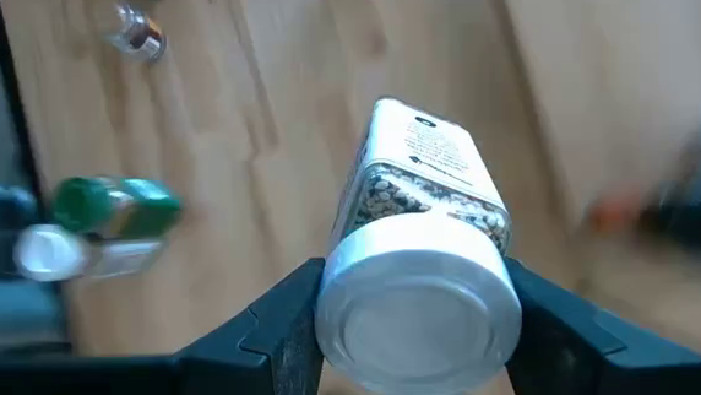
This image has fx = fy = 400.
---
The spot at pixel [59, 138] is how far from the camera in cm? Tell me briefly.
Estimated at 46.0 cm.
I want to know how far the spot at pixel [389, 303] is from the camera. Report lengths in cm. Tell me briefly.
Depth: 7.9 cm.
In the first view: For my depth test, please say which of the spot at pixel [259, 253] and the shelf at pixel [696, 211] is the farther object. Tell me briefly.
The spot at pixel [259, 253], it's more distant.
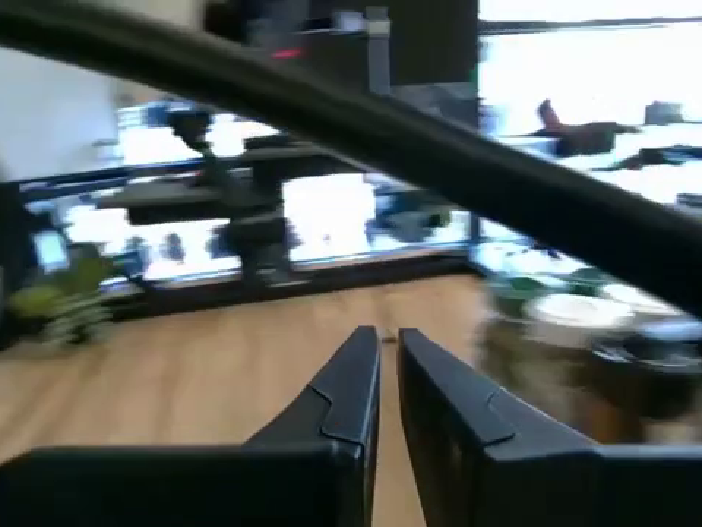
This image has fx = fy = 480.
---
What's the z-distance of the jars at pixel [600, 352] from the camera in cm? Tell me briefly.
About 21.5 cm.
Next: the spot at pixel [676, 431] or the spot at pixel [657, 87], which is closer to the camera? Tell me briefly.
That's the spot at pixel [676, 431].
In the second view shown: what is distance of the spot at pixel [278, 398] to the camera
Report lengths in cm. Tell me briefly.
47.5 cm, roughly.
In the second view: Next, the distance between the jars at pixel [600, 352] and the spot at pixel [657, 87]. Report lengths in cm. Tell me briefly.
Close to 317.9 cm.
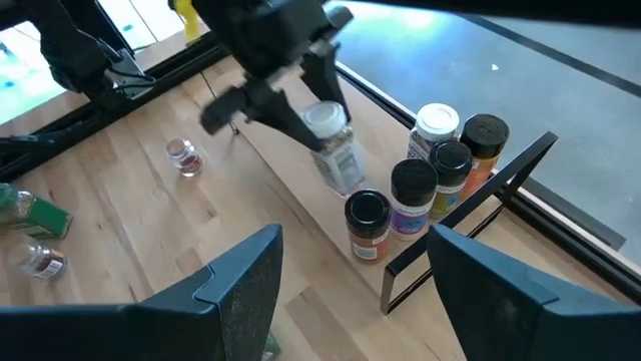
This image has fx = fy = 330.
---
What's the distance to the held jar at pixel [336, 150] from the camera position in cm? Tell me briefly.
About 32.8 cm.
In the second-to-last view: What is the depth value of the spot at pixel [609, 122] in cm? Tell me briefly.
267.4 cm, roughly.
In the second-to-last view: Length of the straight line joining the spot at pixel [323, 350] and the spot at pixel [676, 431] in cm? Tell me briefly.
About 41.0 cm.
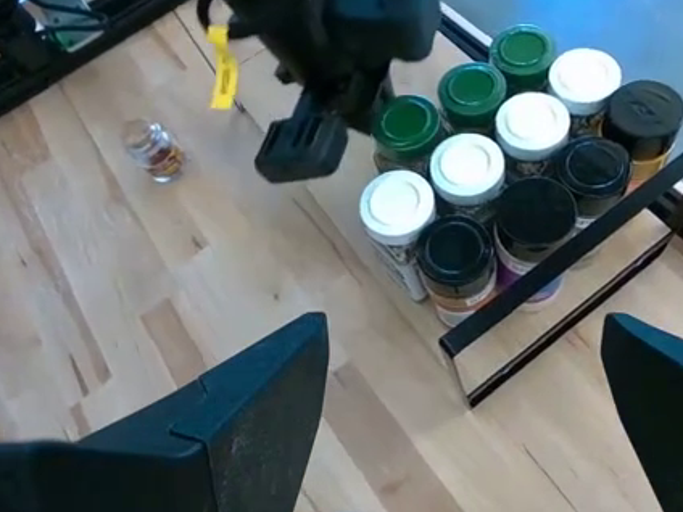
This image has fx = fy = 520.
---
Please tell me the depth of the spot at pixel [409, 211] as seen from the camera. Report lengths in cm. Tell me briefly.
The depth is 30.2 cm.
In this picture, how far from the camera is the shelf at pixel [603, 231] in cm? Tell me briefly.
I'd say 23.7 cm.
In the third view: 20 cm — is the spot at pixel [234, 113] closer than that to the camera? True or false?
false
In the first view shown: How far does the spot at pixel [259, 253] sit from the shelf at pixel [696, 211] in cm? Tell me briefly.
~34.7 cm
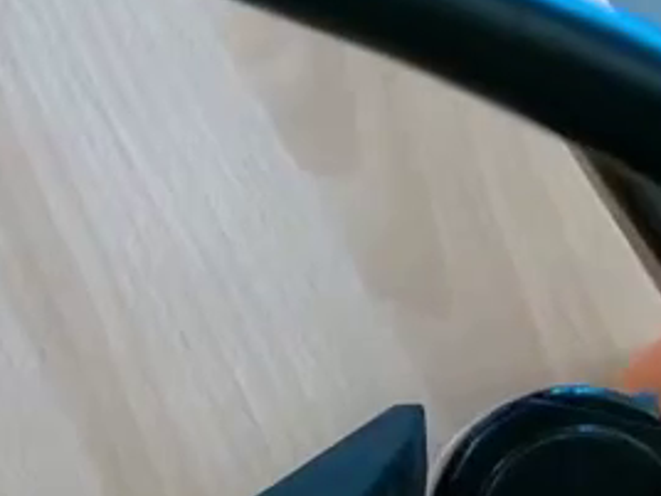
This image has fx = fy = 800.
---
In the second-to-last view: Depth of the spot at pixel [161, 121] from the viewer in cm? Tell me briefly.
I'd say 61.3 cm.
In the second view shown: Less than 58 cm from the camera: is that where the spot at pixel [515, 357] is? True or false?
true
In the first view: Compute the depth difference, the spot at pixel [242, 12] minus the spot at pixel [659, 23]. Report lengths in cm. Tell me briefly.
Looks like 12.1 cm.
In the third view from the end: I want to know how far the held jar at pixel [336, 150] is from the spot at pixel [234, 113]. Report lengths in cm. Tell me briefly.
Roughly 10.8 cm.
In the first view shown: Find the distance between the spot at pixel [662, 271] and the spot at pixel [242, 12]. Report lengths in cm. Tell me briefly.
It's about 45.6 cm.
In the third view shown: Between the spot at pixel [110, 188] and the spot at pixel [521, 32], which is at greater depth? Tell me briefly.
The spot at pixel [521, 32] is farther.
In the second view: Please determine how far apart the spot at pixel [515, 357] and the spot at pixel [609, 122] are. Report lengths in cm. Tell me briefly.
roughly 288.3 cm
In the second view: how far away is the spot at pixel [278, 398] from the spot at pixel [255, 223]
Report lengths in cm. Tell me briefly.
Close to 33.9 cm.
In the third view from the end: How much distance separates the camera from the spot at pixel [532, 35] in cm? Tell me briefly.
Maybe 178.0 cm.
